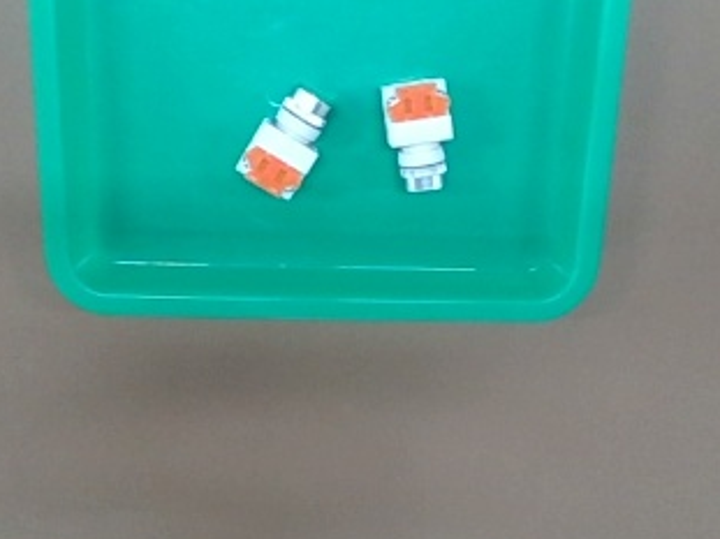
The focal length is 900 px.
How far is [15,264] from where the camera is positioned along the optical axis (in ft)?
1.809

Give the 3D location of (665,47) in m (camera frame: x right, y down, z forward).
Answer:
(0.182, -0.133, 0.543)

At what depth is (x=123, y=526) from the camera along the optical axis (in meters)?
0.606

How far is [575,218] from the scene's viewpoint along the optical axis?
21.41 inches

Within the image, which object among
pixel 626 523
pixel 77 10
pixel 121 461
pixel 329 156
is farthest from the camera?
pixel 626 523

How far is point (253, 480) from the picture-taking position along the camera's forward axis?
60.3cm

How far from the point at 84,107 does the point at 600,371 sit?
1.205ft

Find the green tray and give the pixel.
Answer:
(112,65)

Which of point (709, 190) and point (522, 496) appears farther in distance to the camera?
point (522, 496)

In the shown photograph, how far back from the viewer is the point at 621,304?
0.586 meters

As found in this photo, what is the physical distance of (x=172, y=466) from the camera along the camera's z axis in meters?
0.596

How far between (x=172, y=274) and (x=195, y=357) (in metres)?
0.060

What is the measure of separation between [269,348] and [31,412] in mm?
163

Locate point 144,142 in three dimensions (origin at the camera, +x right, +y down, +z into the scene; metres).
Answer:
(-0.130, -0.076, 0.537)

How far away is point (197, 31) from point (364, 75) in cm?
10.1

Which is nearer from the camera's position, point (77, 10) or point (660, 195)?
point (77, 10)

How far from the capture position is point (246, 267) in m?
0.560

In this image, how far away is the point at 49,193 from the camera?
51.2 cm
